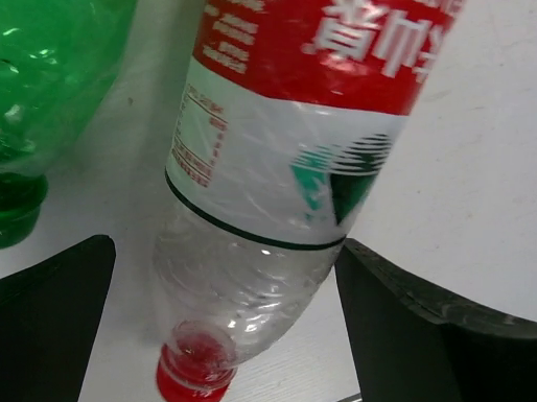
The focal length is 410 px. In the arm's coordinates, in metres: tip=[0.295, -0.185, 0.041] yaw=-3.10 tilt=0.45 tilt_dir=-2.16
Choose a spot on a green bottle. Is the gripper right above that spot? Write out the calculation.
Green bottle: pixel (20, 26)
Going straight down, the gripper lands at: (221, 246)
Gap right in the picture ≈ -0.046 m
Gap up in the picture ≈ 0.078 m
Picture right, in the arm's axes = (cos(yaw), sin(yaw)) = (cos(-3.10), sin(-3.10)) = (-0.999, -0.042)
Picture up, in the arm's axes = (-sin(yaw), cos(yaw)) = (0.042, -0.999)
Move = gap right · picture right + gap up · picture up = -0.046 · (-0.999, -0.042) + 0.078 · (0.042, -0.999) = (0.049, -0.076) m
Goal = tip + move = (0.295, -0.185) + (0.049, -0.076) = (0.344, -0.261) m
Length of the move = √(0.049² + (-0.076)²) = 0.090 m
Lined up (within 0.02 m)? 0.090 ≥ 0.02, so no
